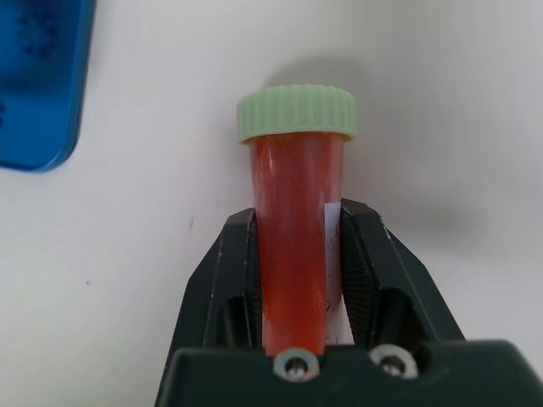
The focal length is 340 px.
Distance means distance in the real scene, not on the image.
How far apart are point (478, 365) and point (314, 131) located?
0.188ft

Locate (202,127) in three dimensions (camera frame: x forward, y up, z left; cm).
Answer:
(11.1, 2.5, 2.2)

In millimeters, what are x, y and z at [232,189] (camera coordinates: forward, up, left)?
(109, 4, 11)

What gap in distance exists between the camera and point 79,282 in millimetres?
125

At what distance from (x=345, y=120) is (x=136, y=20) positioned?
3.26 inches

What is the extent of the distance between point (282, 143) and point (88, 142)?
0.255ft

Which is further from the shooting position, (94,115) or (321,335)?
(94,115)

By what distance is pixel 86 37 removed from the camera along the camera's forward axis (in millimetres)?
113

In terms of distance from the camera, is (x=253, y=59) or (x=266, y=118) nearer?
(x=266, y=118)

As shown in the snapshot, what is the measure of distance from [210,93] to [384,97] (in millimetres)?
55

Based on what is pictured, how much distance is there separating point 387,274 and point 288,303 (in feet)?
0.099

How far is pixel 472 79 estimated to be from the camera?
101 millimetres

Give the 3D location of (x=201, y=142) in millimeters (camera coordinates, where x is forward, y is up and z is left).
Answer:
(112, 20, 22)

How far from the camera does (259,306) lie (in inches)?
3.13

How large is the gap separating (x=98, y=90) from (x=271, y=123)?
0.073m

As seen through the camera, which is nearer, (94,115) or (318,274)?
(318,274)

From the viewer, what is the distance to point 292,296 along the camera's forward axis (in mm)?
87

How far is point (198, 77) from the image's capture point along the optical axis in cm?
11.1

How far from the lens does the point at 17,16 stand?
111 millimetres

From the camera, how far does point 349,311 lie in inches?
3.37

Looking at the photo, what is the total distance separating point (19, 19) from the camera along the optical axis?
11.1cm
